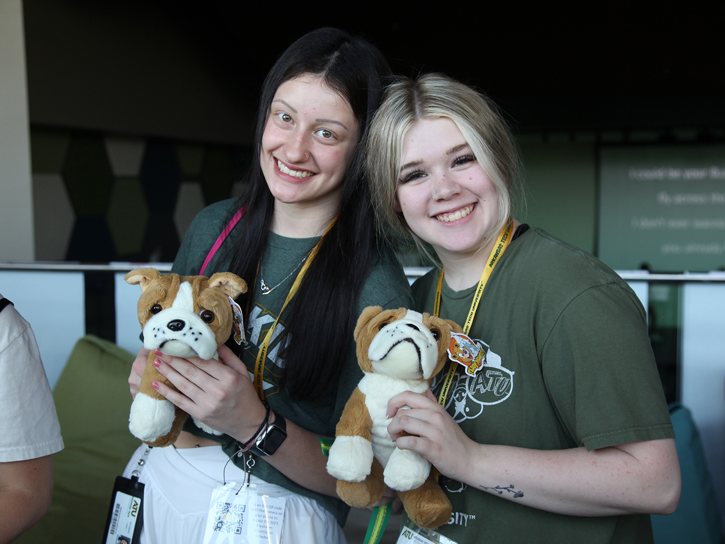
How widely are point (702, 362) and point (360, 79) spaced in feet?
5.34

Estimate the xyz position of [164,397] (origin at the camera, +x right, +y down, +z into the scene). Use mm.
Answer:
(-338, 215, 961)

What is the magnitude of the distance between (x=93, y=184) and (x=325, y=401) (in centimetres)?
395

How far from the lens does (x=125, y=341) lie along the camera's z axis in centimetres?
243

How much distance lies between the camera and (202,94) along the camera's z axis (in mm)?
5433

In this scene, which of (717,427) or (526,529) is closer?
(526,529)

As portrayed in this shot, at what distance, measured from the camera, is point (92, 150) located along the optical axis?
14.4ft

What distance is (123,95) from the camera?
4.52 metres

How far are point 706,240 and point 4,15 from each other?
6548 millimetres

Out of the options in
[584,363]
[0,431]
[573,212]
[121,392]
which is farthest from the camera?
[573,212]

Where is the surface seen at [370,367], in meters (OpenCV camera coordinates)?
(0.01, 0.16, 0.93)

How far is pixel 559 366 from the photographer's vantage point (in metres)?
0.85

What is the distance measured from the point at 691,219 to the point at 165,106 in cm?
561

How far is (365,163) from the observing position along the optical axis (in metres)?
1.14

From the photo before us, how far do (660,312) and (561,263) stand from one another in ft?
4.38

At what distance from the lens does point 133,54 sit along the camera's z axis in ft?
15.2

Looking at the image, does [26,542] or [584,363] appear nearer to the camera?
[584,363]

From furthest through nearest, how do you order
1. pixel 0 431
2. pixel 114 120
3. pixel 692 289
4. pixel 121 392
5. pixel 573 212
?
1. pixel 573 212
2. pixel 114 120
3. pixel 121 392
4. pixel 692 289
5. pixel 0 431

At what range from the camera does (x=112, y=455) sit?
7.43 feet

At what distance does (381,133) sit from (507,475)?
639 millimetres

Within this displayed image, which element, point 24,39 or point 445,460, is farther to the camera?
point 24,39

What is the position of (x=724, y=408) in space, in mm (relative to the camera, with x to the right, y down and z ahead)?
(1295, 488, 1947)

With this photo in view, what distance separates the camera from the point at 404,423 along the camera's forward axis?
85 centimetres
